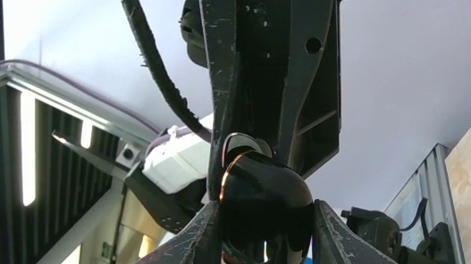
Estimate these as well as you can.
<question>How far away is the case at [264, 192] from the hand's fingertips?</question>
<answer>around 0.8 in</answer>
